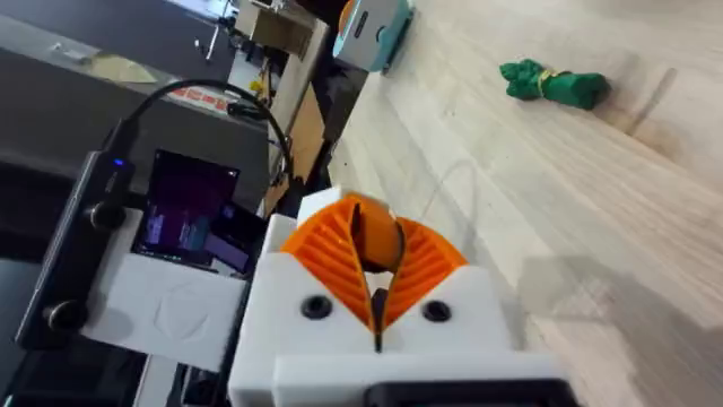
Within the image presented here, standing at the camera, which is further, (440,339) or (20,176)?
(20,176)

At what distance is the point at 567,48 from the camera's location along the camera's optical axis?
34.0 cm

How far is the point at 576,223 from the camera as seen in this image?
0.286 m

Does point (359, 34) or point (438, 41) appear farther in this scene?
point (359, 34)

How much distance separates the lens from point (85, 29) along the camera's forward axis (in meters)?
5.052

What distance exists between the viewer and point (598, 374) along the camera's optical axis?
0.799ft

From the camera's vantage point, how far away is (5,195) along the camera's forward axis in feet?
8.478

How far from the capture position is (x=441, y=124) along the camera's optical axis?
1.626ft

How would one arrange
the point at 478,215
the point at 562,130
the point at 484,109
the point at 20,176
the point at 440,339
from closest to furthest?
1. the point at 440,339
2. the point at 562,130
3. the point at 478,215
4. the point at 484,109
5. the point at 20,176

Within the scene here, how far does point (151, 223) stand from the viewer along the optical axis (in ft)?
6.474

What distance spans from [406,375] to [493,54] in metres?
0.405

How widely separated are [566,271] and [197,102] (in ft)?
10.603

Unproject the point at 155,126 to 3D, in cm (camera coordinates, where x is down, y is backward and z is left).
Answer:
(-50.8, -295.6, 150.9)

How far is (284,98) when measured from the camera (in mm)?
2520

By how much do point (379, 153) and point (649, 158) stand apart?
1.420 feet

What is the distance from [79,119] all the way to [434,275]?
3.198 meters

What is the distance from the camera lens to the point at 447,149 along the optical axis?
1.531ft

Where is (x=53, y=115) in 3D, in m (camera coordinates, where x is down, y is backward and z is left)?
(-0.518, -2.629, 1.993)

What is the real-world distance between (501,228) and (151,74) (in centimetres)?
346.8

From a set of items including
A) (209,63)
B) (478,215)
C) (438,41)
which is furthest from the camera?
(209,63)

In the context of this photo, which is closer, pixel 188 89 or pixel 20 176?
pixel 20 176

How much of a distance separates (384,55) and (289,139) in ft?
4.235

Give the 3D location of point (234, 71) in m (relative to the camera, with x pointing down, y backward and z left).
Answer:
(-1.843, -6.075, 1.938)
